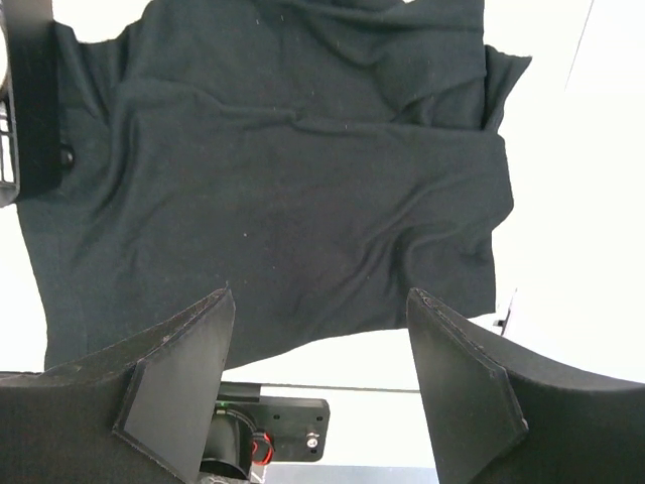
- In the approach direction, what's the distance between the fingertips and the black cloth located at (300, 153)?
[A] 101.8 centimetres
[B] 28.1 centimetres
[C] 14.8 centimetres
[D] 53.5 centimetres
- C
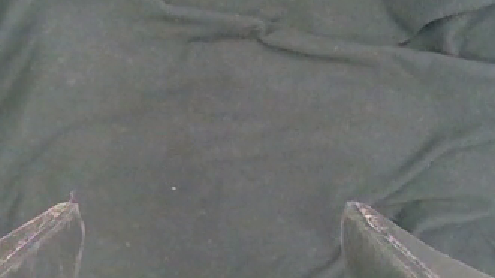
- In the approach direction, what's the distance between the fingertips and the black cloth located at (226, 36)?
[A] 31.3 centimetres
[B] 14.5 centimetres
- B
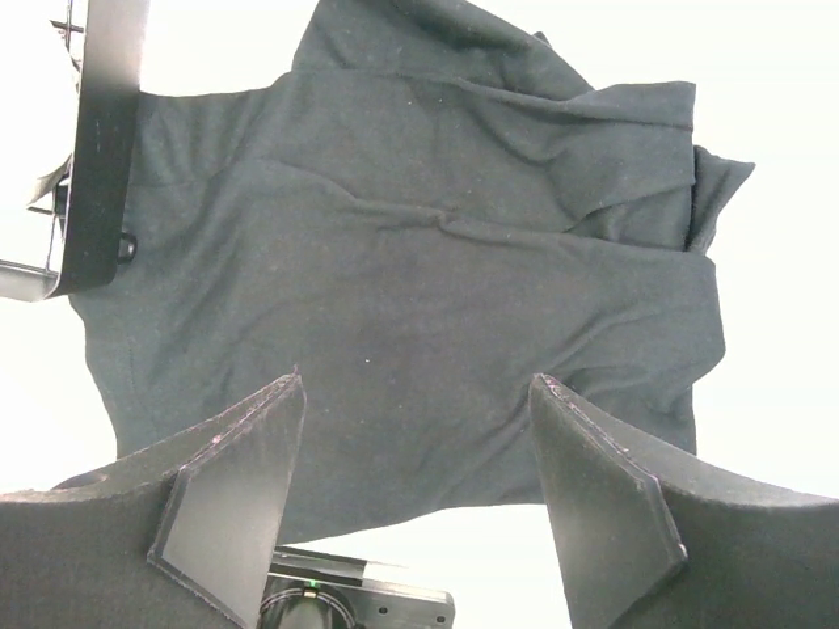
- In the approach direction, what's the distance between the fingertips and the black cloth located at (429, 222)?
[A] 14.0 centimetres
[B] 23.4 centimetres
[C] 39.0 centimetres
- A
